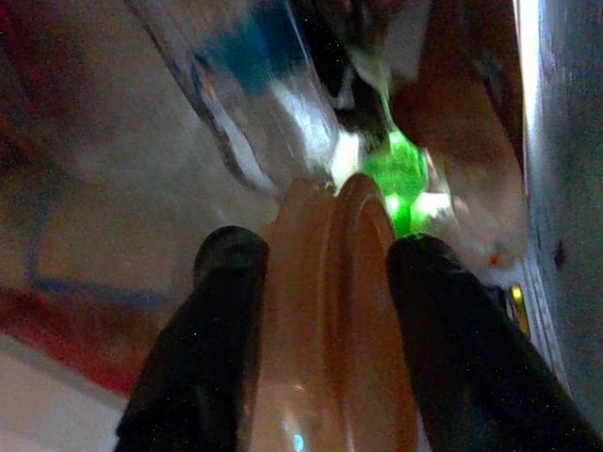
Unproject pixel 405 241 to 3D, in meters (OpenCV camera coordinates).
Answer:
(0.025, 0.004, 0.093)

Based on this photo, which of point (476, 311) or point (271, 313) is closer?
point (476, 311)

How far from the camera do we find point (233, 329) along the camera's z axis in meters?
0.06

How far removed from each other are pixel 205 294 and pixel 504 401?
0.05m

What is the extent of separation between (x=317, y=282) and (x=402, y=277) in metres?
0.02

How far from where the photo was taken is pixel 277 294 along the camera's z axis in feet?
0.30

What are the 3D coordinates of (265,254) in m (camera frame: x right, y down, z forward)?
(-0.009, 0.006, 0.085)

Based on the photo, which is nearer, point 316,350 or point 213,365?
point 213,365

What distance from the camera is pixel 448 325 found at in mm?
65

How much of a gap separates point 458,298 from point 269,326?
1.68 inches

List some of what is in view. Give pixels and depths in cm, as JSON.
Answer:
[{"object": "round orange-brown lidded tub", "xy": [331, 321], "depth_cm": 9.1}]

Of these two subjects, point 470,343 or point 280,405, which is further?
point 280,405

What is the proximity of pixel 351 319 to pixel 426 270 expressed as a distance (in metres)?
0.03

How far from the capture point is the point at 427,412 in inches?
2.76

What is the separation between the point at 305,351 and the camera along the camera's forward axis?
3.42 inches

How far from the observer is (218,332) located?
63 mm

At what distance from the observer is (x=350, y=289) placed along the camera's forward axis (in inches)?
3.94

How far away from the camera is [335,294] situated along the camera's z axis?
9.4cm
